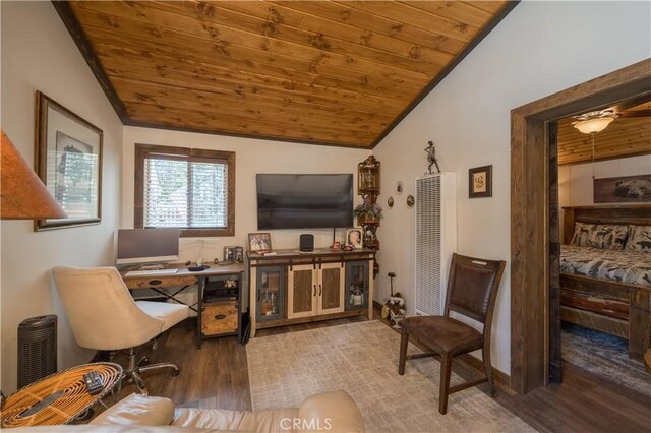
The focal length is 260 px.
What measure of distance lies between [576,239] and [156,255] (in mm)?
6495

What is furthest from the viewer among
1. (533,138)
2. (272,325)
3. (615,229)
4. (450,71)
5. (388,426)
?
(615,229)

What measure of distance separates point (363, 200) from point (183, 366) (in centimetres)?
294

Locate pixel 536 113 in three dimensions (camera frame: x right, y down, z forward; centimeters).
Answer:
(151, -74, 187)

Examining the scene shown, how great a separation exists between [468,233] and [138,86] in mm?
3445

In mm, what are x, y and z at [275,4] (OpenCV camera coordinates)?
(-365, -1538, 1899)

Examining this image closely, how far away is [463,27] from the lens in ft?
7.26

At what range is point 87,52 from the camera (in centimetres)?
210

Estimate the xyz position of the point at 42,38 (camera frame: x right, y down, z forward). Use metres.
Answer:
(-1.75, -1.10, 1.62)

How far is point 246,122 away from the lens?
322cm

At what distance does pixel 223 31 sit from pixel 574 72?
2496 mm

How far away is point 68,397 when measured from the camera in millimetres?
1159

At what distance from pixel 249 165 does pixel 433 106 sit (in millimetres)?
2348

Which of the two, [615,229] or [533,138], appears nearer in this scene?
[533,138]

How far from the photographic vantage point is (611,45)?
60.4 inches

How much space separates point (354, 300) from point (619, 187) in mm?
4799

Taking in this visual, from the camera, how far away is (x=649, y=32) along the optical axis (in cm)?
139

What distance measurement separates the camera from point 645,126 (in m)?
3.63

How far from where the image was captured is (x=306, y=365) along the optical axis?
7.81 ft

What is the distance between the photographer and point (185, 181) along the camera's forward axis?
328cm

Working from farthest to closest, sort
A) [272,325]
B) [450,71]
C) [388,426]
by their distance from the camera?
[272,325] → [450,71] → [388,426]

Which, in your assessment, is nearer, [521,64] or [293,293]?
[521,64]

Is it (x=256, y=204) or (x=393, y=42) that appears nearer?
(x=393, y=42)
